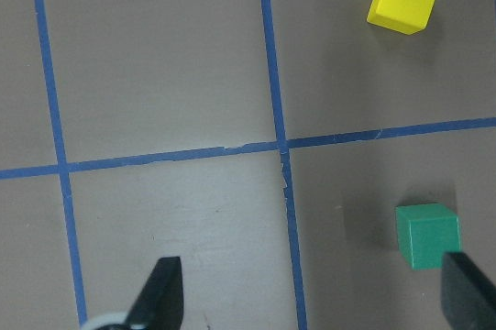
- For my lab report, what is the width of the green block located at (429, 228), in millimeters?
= 63
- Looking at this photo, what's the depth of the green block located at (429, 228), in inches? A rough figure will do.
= 16
